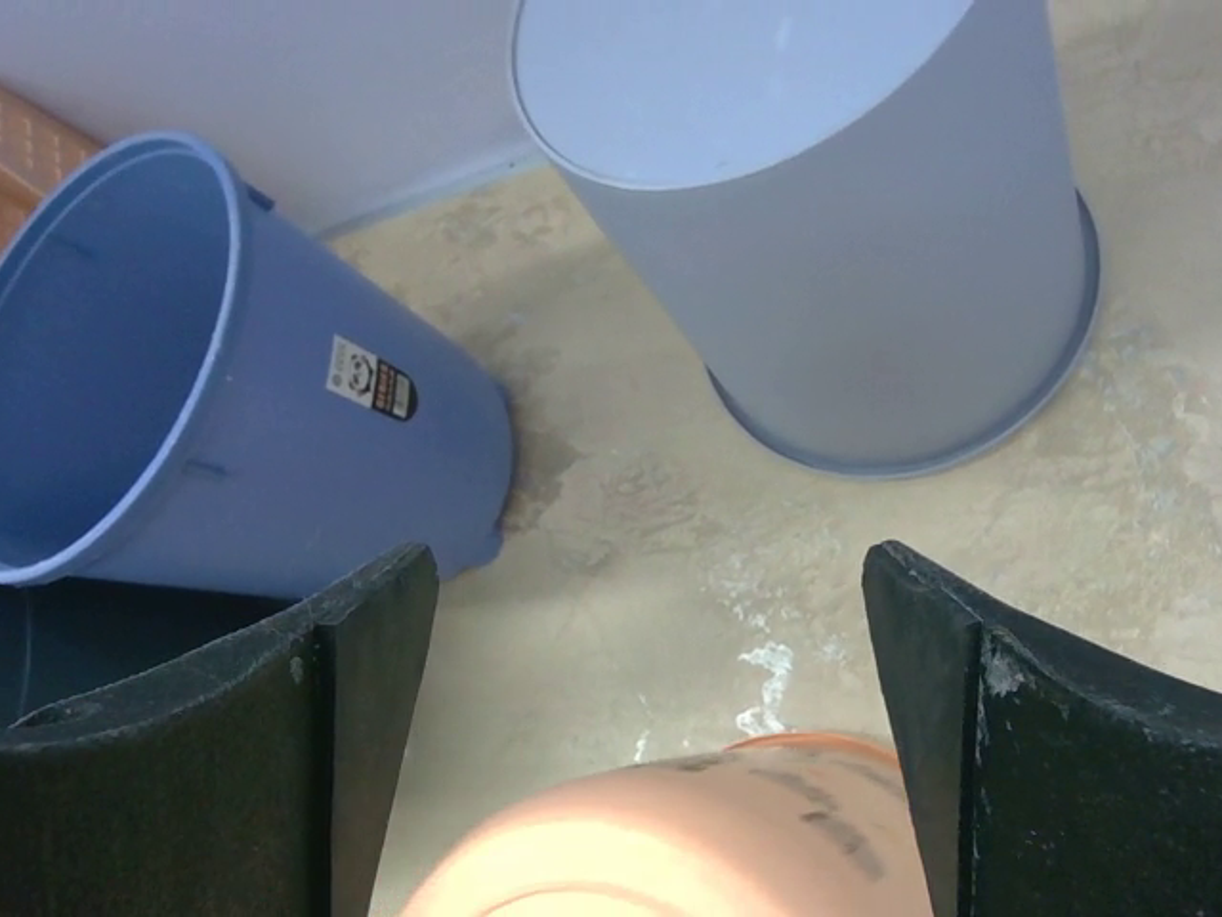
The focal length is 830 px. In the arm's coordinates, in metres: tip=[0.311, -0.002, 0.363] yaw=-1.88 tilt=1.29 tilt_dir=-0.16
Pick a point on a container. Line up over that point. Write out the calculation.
Container: pixel (256, 428)
Where the gripper would land: (950, 702)
Gap right in the picture: about -0.262 m
Gap up in the picture: about 0.116 m
Picture right, in the arm's axes = (cos(yaw), sin(yaw)) = (cos(-1.88), sin(-1.88)) = (-0.304, -0.953)
Picture up, in the arm's axes = (-sin(yaw), cos(yaw)) = (0.953, -0.304)
Move = gap right * picture right + gap up * picture up = -0.262 * (-0.304, -0.953) + 0.116 * (0.953, -0.304) = (0.190, 0.214) m
Target = tip + move = (0.311, -0.002) + (0.190, 0.214) = (0.501, 0.212) m
Length of the move = sqrt(0.190^2 + 0.214^2) = 0.286 m
Lined up before moving (within 0.02 m)? 0.286 >= 0.02, so no
